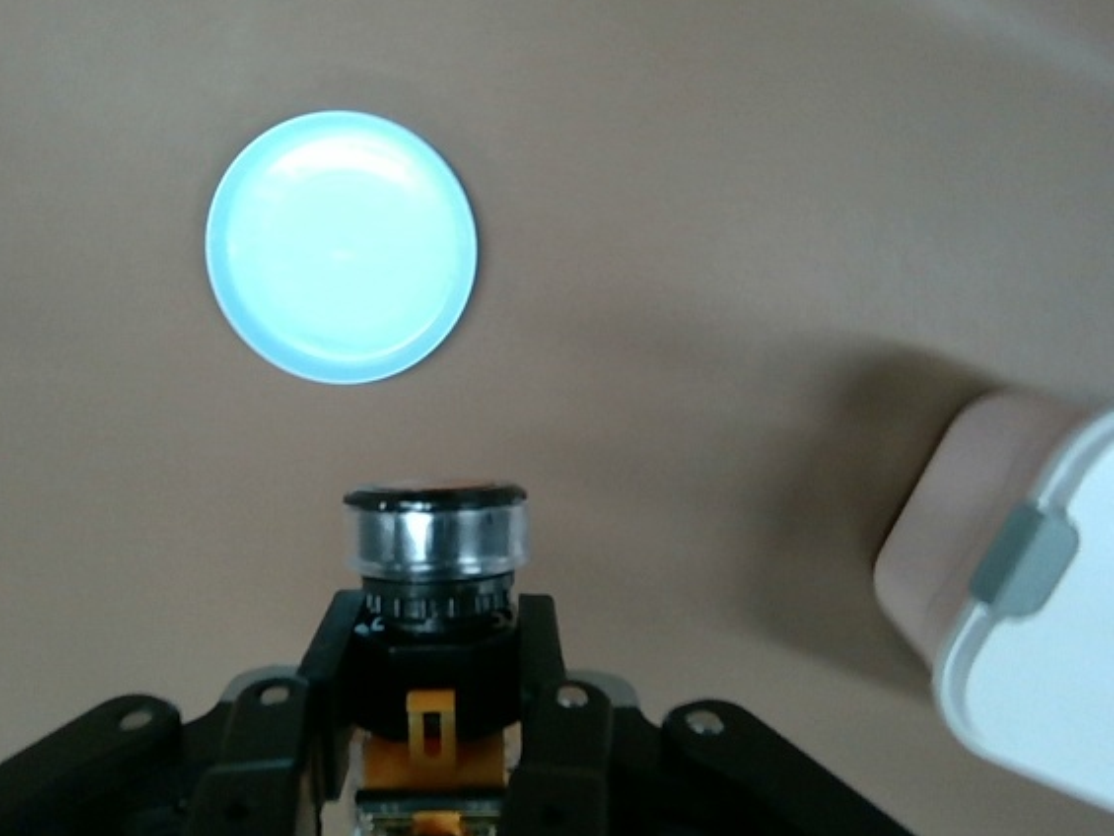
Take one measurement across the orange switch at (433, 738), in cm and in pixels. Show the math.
Real size ≈ 1.7 cm
Edge pixels: (433, 691), (433, 789)
Size in the image = 789 - 691 = 98 px
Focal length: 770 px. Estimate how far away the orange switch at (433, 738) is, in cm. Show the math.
Distance = focal length · real size / size in the image = 770 · 1.7 / 98 = 13.4 cm
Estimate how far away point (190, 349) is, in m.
0.556
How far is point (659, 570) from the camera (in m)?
0.594
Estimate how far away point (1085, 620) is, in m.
0.438
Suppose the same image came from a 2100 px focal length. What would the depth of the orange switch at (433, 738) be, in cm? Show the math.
Distance = focal length · real size / size in the image = 2100 · 1.7 / 98 = 36.4 cm
